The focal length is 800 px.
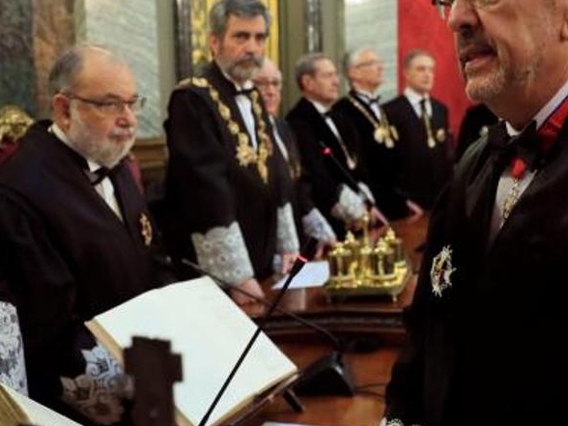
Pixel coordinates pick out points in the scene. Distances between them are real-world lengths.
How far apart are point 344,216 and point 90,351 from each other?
302 cm

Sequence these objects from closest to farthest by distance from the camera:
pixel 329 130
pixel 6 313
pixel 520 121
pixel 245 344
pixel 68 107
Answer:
pixel 520 121 < pixel 245 344 < pixel 6 313 < pixel 68 107 < pixel 329 130

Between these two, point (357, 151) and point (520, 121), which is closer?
point (520, 121)

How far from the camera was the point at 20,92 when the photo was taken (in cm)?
407

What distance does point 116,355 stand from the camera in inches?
60.8

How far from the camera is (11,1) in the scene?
397 centimetres

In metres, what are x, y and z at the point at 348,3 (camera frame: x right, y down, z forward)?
(0.57, -1.88, 7.10)

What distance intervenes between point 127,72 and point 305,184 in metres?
2.31

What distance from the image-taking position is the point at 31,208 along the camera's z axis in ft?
7.53

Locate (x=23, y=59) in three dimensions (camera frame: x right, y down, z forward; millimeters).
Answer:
(-1331, -786, 4067)

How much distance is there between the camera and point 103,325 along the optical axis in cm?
150

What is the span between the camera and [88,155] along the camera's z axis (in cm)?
255

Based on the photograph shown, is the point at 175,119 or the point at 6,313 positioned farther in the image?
the point at 175,119

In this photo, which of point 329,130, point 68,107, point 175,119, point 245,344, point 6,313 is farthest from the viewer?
point 329,130

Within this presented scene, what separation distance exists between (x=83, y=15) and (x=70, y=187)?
90.7 inches

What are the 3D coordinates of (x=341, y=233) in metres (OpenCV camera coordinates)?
(0.37, 0.13, 5.17)

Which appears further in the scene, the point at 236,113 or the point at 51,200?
the point at 236,113

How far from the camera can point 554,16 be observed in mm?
1267

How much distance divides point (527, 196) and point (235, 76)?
9.05 ft

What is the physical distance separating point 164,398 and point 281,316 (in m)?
1.87

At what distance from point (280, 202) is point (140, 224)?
1459 mm

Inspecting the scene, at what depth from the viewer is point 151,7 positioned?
499cm

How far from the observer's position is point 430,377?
140 cm
